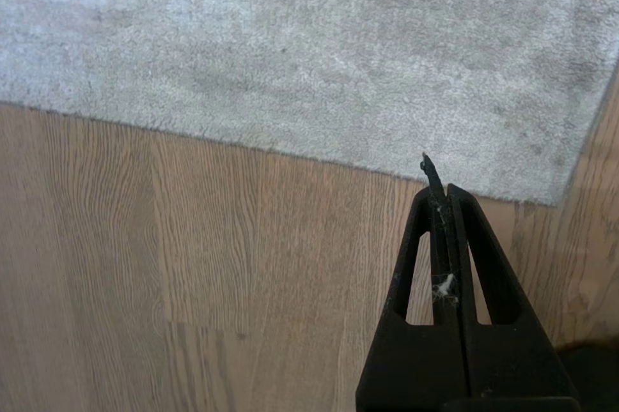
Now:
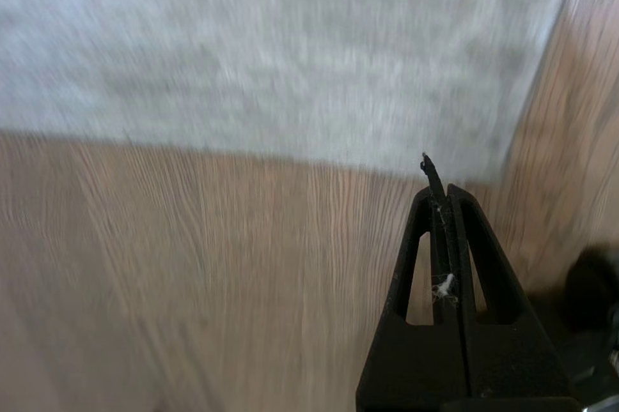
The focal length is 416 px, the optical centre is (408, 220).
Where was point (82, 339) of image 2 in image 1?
[124, 341]
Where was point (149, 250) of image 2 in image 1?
[203, 250]
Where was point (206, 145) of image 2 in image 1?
[272, 145]
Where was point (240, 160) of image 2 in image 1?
[302, 164]
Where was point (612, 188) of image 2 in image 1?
out of view
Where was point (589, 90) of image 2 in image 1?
out of view
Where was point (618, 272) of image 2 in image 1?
out of view
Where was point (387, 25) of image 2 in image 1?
[458, 36]
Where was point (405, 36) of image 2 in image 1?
[474, 48]
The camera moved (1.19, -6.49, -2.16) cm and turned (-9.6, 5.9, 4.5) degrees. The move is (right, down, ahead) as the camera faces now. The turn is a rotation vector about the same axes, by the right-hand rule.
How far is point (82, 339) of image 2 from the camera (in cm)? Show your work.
Match in image 1: (124, 341)
Lens distortion: small
Without the rotation = (124, 341) rotated by (9.6, -5.9, -4.5) degrees = (78, 299)
Disparity in y = 299 − 339 = -40 px
Pixels from centre = 299 − 220 = 79 px
Depth = (focal length × move down − pixels from centre × move ahead) / disparity = (416 × (-6.49) − 79 × (-2.16)) / (-40) = (-2699.84 − (-170.64)) / (-40) = -2529.2 / (-40) = 63.2 cm
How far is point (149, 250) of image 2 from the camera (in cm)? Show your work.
Match in image 1: (203, 250)
Lens distortion: small
Without the rotation = (203, 250) rotated by (9.6, -5.9, -4.5) degrees = (147, 199)
Disparity in y = 199 − 250 = -51 px
Pixels from centre = 199 − 220 = -21 px
Depth = (focal length × move down − pixels from centre × move ahead) / disparity = (416 × (-6.49) − (-21) × (-2.16)) / (-51) = (-2699.84 − 45.36) / (-51) = -2745.2 / (-51) = 53.8 cm
